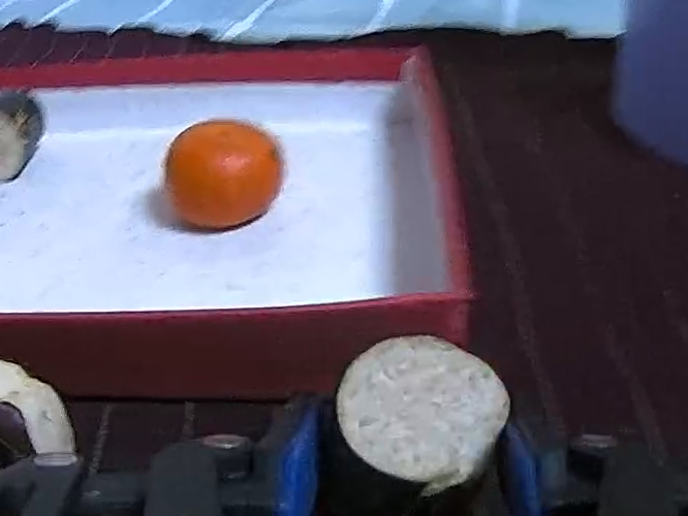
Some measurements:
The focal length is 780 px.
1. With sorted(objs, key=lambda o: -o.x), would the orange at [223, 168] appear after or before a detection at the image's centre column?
after
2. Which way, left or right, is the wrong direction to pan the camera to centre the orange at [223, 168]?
right
